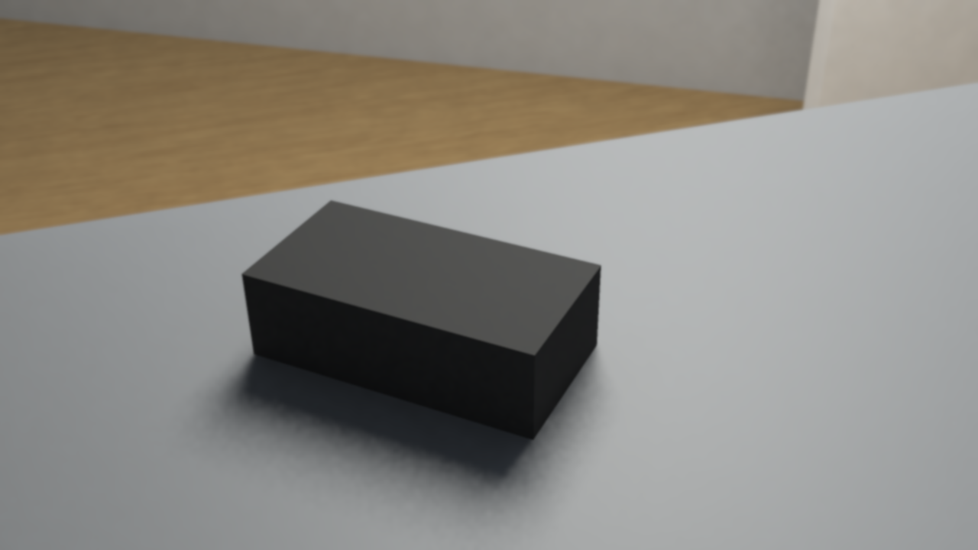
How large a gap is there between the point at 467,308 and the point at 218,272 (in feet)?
0.28

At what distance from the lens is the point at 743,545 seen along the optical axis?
21.7 cm

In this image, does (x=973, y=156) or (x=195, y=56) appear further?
(x=195, y=56)

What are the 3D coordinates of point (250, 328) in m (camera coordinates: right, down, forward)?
(-0.055, 0.012, 0.264)

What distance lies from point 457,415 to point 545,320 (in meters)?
0.03

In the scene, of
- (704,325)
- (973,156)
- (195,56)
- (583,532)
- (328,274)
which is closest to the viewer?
(583,532)

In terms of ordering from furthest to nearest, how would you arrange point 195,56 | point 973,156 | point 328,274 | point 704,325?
point 195,56, point 973,156, point 704,325, point 328,274

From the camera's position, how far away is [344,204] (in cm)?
28.3

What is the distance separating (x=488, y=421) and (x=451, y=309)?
0.03 m

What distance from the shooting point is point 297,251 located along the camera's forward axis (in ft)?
0.87

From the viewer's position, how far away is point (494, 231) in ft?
1.03

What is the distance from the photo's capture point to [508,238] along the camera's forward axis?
31.2 cm

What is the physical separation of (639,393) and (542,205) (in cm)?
8.7

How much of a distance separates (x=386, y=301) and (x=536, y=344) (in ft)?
0.12

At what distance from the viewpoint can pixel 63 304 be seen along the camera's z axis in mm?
287

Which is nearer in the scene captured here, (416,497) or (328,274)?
(416,497)

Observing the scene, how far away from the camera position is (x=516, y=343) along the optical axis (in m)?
0.23

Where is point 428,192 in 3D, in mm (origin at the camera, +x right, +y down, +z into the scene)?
(-18, -24, 334)

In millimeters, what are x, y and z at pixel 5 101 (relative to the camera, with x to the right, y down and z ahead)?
(-1119, -402, 2661)

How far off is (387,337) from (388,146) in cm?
222.9

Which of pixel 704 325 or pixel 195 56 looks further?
pixel 195 56

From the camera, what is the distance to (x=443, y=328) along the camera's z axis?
238mm

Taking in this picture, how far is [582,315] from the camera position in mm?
254
